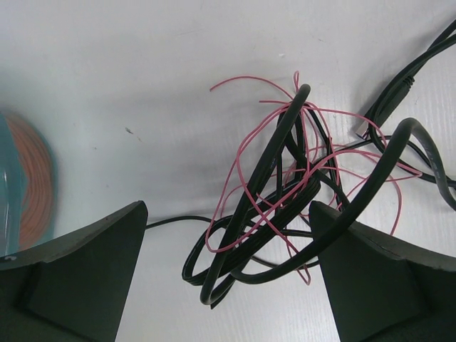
Distance from the end of the fingers to the neat orange coil at pixel x=32, y=149, please. Use a full sentence. The Euclidean distance from the gripper fingertips to the neat orange coil at pixel x=32, y=149 is 17.8 cm.
